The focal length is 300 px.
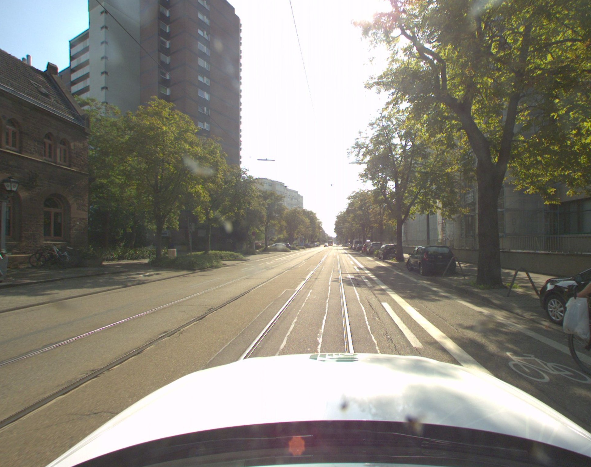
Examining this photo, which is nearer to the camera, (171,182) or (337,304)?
(337,304)

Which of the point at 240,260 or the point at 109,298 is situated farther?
the point at 240,260

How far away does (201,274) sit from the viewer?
1733 centimetres

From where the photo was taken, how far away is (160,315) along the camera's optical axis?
672 cm

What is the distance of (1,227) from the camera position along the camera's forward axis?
12.3 m

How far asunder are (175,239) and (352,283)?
48020 millimetres

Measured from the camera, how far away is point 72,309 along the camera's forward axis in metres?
8.14

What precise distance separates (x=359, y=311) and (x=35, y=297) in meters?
9.88

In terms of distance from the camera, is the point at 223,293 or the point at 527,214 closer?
the point at 223,293

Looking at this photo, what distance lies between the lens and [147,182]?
19230mm

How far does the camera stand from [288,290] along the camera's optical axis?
9756 mm

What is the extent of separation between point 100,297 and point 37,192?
32.0ft

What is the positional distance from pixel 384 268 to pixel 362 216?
26.4 meters

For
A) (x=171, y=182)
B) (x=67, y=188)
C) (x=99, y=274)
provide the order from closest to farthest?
(x=99, y=274) < (x=67, y=188) < (x=171, y=182)

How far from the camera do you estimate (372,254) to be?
114 ft

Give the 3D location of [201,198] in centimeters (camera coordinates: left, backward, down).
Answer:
(684, -2328, -255)

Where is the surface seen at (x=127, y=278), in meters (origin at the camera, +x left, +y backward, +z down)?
(7.55, -14.50, 2.06)

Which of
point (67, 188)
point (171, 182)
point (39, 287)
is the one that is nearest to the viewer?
point (39, 287)

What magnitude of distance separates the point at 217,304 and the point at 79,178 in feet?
52.0

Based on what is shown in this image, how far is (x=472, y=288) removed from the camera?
9.02 metres

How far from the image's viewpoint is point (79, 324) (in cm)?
634

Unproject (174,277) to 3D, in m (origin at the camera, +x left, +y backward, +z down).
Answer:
(6.02, -15.81, 2.22)

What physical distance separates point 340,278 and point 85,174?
1653 cm
